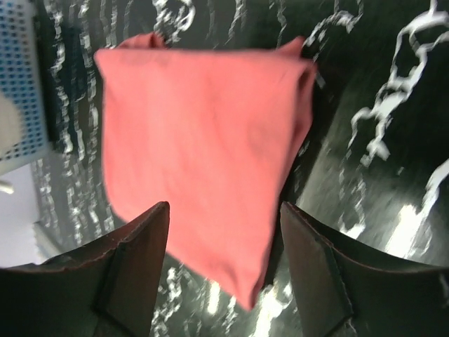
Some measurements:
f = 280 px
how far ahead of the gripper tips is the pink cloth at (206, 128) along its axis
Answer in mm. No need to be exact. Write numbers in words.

Eighty-six millimetres.

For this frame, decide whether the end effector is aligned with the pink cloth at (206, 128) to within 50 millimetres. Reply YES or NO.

YES.

